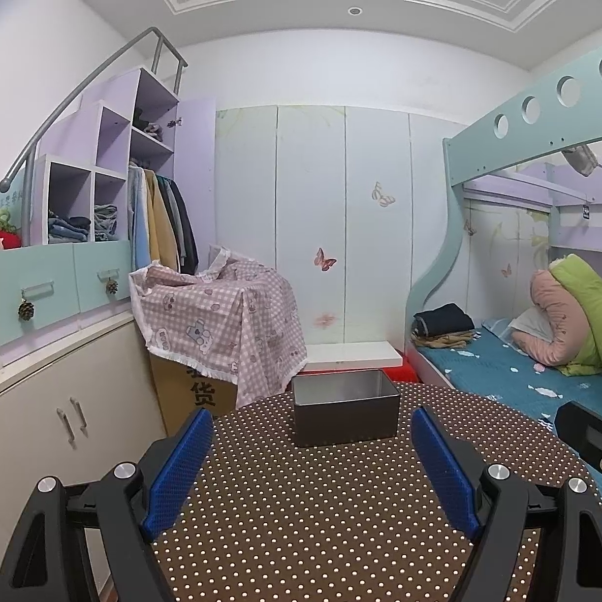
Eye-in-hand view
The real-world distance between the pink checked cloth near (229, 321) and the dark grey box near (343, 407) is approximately seventy-one centimetres.
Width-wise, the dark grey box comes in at fourteen centimetres.
